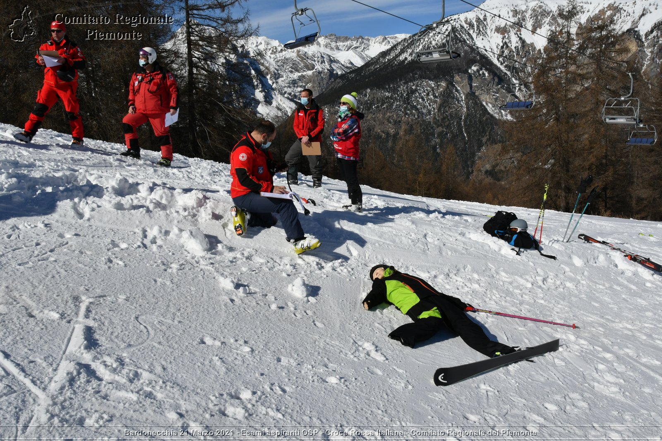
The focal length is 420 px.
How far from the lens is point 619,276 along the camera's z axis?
6.48 m

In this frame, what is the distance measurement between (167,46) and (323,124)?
573 inches

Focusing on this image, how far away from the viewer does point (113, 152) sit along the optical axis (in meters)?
8.61

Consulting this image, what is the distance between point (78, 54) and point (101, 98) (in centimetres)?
1159

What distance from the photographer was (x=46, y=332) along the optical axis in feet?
9.13

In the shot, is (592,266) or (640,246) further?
(640,246)

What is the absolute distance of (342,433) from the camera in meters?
2.42

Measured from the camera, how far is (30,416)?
2082 mm

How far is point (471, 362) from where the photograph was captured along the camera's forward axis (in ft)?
11.7

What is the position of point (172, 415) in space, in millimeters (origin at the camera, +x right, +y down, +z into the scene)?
(-869, 1072, 2285)

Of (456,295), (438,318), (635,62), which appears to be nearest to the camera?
(438,318)

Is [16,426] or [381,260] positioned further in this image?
[381,260]

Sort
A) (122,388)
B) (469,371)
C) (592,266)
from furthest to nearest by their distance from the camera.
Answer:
(592,266) > (469,371) > (122,388)

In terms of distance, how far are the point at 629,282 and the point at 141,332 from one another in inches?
268

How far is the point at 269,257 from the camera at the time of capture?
4836 mm

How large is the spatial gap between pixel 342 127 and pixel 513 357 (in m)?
4.30

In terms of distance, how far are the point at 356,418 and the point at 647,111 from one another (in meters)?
30.1

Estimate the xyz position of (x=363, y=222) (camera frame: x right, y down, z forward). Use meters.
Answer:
(0.49, 0.04, 6.31)

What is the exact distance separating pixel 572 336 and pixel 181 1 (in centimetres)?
1954

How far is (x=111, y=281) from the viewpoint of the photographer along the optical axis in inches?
143

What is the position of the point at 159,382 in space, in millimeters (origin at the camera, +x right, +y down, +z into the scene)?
(-1042, 988, 2541)

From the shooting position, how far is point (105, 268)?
383 cm

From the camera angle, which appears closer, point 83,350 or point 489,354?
point 83,350
